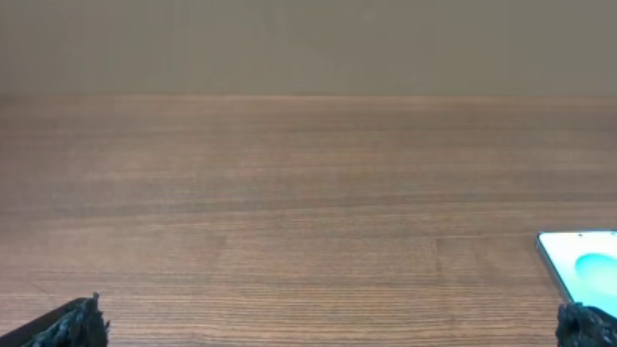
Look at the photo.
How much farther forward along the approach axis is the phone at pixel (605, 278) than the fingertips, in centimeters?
Looks like 19.5 cm.
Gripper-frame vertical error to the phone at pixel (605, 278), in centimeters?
Go 15.4 cm down.
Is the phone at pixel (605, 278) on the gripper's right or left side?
The phone at pixel (605, 278)? right.
